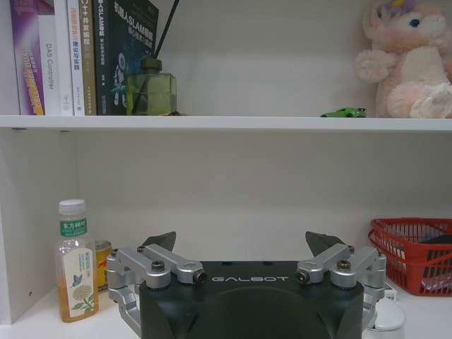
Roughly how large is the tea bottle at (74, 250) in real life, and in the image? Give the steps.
Real span ~ 20.7 cm
Edges: (72, 200), (78, 320)
Apparent span = sqrt((78 - 72)**2 + (320 - 200)**2) = 120 px
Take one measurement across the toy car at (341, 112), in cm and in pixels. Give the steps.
Real span ~ 6.6 cm
Edges: (328, 112), (366, 112)
Apparent span = 366 - 328 = 38 px
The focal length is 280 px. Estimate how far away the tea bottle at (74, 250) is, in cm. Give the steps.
Depth = focal length * real span / apparent span = 280 * 20.7 / 120 = 48.3 cm
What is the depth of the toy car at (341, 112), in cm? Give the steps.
Depth = focal length * real span / apparent span = 280 * 6.6 / 38 = 48.6 cm
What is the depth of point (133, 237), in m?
0.697
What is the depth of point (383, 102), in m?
0.589
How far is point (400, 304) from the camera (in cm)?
52.9
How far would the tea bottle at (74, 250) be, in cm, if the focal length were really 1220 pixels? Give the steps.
Depth = focal length * real span / apparent span = 1220 * 20.7 / 120 = 210.4 cm
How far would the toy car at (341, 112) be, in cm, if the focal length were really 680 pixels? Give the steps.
Depth = focal length * real span / apparent span = 680 * 6.6 / 38 = 118.1 cm
